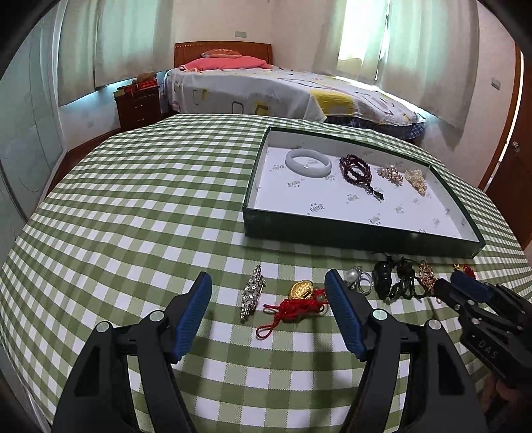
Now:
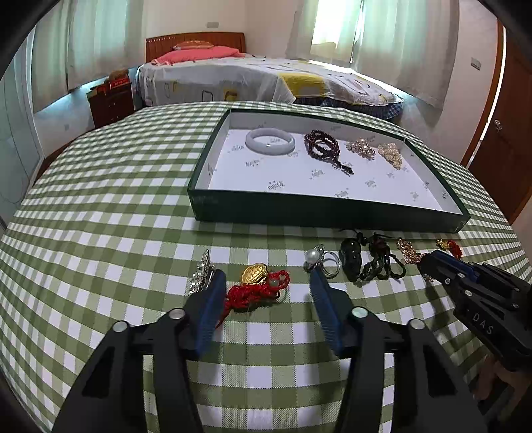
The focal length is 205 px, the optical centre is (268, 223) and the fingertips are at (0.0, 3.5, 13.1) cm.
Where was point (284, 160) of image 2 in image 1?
[322, 182]
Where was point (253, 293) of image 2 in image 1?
[302, 307]
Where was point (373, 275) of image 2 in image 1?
[399, 295]
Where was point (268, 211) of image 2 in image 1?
[312, 233]
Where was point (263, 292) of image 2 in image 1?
[311, 306]
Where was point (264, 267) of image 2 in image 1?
[310, 283]
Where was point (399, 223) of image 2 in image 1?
[422, 249]
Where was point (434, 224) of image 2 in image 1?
[452, 250]
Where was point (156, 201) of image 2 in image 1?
[202, 213]
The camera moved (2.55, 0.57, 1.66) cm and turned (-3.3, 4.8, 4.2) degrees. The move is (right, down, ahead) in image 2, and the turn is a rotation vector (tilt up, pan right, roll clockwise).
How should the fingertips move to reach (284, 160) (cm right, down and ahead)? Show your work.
Same point in image 1: (322, 182)
Lens distortion: too large to triangulate
Depth by eye ≈ 24.6 cm
Right of the camera ≈ 1.9 cm
Down from the camera ≈ -7.9 cm
Offset = (right, down, depth) - fingertips = (1.9, -7.9, 24.6) - (0.0, 3.5, 13.1) = (1.9, -11.4, 11.5) cm
Would closing now pinch that exact spot? no
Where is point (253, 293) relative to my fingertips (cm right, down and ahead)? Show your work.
Same point in image 1: (302, 307)
Lens distortion: too large to triangulate
Depth by eye ≈ 12.2 cm
Right of the camera ≈ -0.9 cm
Down from the camera ≈ 4.4 cm
Offset = (right, down, depth) - fingertips = (-0.9, 4.4, 12.2) - (0.0, 3.5, 13.1) = (-0.9, 0.9, -0.9) cm
Would closing now pinch that exact spot? yes
